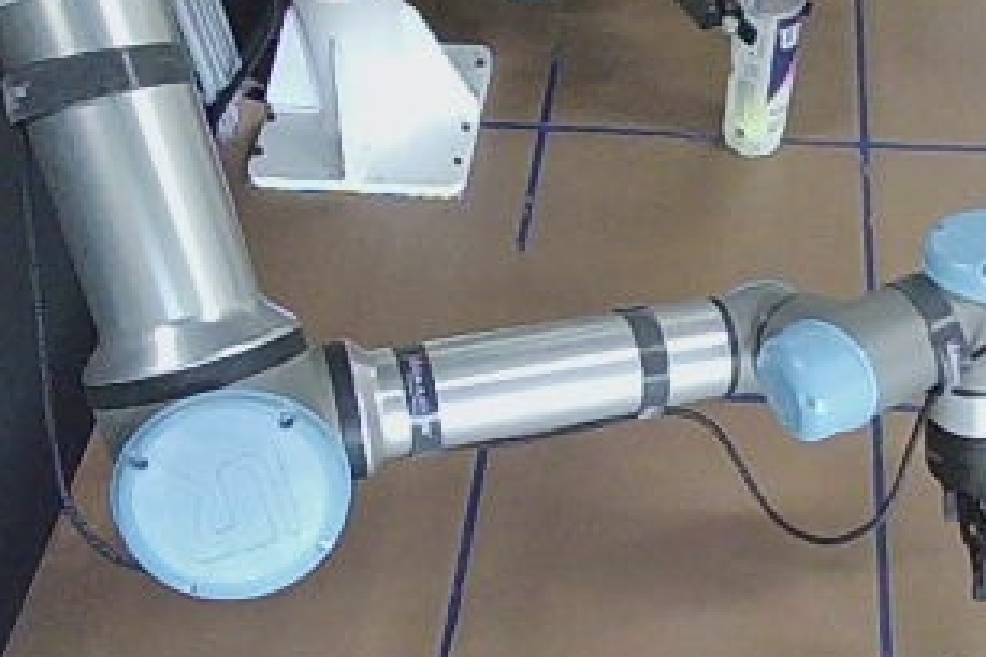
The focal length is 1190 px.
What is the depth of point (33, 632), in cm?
108.6
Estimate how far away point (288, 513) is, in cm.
61.9
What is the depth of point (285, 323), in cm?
63.6
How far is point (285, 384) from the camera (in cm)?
62.4
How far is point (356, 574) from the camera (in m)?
1.122
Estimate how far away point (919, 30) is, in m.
1.589
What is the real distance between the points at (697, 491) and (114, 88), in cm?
71.5
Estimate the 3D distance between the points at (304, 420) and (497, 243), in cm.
78.0
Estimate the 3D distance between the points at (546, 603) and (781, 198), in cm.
58.7
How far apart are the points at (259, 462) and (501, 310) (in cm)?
72.4
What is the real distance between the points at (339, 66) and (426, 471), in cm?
49.3
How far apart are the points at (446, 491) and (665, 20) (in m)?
0.778
